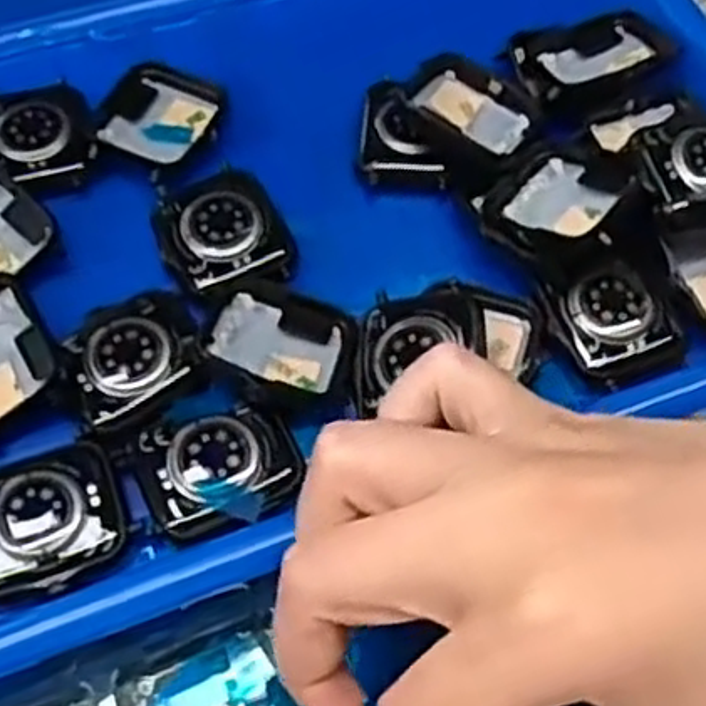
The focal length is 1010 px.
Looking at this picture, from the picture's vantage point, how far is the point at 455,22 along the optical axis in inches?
14.29

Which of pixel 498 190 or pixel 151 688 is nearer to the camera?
pixel 151 688

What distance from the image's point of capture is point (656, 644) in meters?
0.186

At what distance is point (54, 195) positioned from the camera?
315mm

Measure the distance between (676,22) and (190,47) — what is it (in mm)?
170

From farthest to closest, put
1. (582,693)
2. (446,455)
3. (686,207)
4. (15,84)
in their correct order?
(15,84)
(686,207)
(446,455)
(582,693)

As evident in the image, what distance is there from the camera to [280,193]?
0.324m

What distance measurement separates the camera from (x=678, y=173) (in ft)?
0.980

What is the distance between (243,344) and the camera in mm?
289

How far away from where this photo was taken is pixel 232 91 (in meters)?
0.345

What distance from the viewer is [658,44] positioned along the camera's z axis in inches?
13.24

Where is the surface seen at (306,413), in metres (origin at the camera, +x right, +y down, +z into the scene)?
(-0.013, 0.017, 0.283)

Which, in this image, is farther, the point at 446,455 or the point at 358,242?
the point at 358,242

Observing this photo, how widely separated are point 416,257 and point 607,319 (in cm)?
6.2

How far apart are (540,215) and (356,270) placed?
59 mm

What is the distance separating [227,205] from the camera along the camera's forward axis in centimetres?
30.8

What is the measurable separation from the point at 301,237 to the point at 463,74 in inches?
3.12

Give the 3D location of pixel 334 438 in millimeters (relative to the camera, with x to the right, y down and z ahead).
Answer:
(-4, 18, 214)

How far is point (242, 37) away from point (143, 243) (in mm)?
100

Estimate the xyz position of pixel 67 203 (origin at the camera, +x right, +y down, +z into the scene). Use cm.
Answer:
(-8.9, -4.7, 31.4)

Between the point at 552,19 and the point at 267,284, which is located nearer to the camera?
the point at 267,284

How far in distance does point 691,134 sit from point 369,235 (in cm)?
10.3

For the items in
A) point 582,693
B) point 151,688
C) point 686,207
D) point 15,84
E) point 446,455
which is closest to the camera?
point 582,693
